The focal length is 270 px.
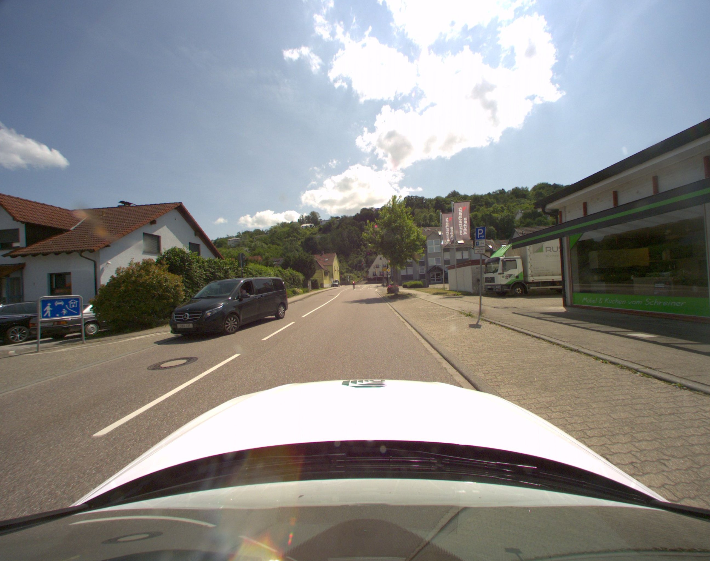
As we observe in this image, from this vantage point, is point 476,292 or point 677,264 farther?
point 476,292

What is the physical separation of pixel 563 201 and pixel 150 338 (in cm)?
1524

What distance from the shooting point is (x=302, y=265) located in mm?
40132

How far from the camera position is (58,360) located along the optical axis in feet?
21.3

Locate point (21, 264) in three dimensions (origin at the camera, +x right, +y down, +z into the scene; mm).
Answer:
(-19197, -803, 15065)

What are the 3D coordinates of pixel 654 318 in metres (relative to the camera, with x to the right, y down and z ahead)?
(7.95, 1.05, 7.16)

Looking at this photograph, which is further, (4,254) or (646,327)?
(4,254)

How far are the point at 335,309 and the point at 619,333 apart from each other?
10.9m

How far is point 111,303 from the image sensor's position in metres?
10.3

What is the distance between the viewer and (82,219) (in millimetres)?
18690

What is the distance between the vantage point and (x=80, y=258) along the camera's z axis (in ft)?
48.8

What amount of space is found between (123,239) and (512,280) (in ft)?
78.9

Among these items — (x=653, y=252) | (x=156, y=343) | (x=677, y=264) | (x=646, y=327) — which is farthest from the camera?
(x=653, y=252)

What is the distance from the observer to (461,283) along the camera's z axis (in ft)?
71.8

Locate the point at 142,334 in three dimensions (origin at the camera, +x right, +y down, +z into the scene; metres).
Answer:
(-8.18, 2.04, 9.96)

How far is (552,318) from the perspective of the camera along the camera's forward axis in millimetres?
7615

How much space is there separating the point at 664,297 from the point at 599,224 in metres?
2.96

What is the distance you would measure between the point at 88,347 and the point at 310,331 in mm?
6696

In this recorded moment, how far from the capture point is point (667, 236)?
33.5ft

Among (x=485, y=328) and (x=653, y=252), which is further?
(x=653, y=252)

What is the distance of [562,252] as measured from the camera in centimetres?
1055

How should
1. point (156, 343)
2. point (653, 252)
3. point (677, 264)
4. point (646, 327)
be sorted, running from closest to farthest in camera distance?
1. point (646, 327)
2. point (156, 343)
3. point (677, 264)
4. point (653, 252)

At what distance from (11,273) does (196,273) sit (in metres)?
10.3
